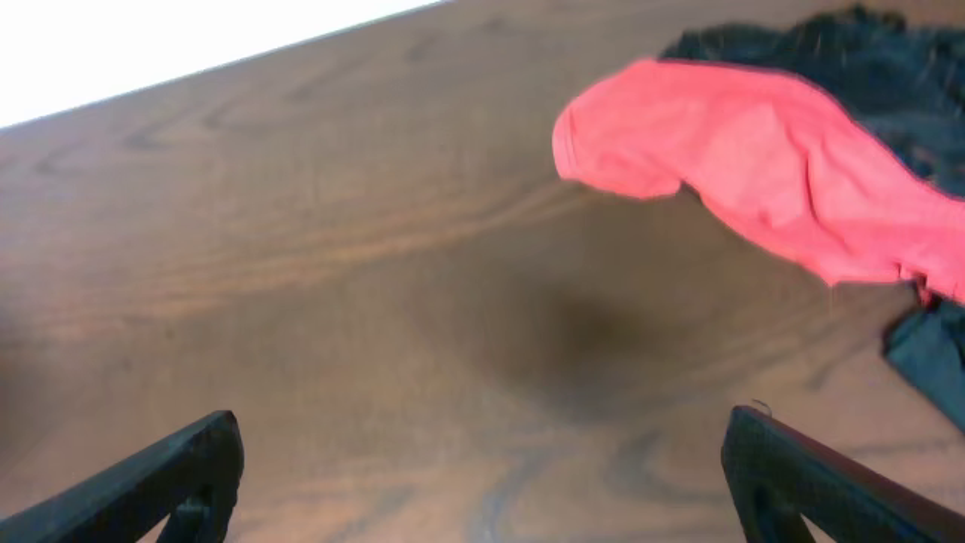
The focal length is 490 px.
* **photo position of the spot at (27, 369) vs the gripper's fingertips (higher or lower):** higher
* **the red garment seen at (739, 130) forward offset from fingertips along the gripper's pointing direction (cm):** 29.5
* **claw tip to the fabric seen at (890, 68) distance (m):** 0.432
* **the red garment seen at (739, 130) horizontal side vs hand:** right
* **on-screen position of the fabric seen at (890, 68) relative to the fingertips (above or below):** above
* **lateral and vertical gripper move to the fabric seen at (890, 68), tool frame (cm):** 29.6 to the right, 5.8 up
